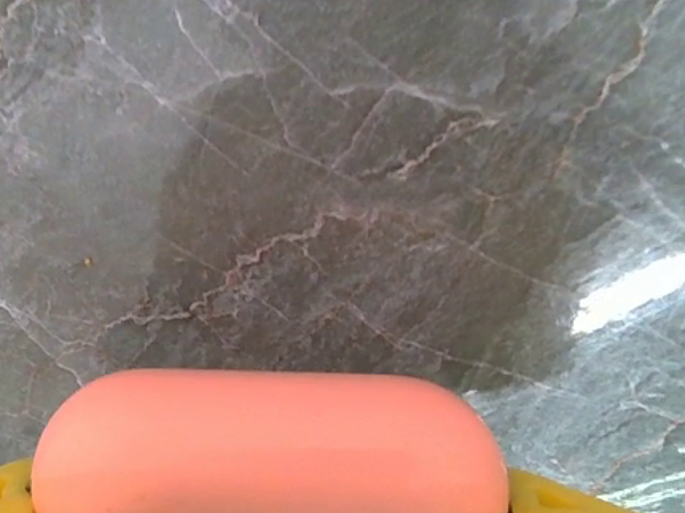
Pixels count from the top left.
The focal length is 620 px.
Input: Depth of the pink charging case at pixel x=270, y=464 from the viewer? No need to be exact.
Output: Approximately 7 cm.
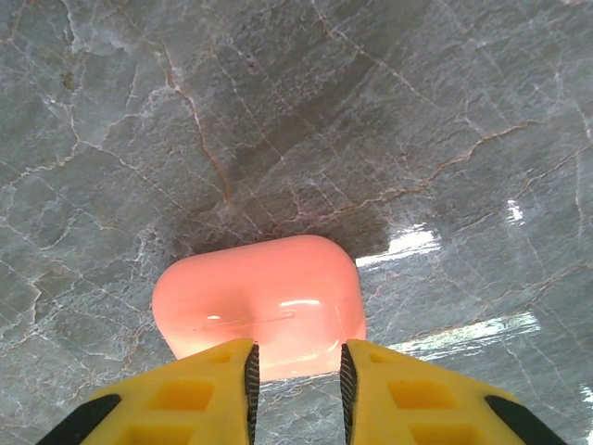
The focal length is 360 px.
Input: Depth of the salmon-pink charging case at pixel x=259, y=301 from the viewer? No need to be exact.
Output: Approximately 9 cm.
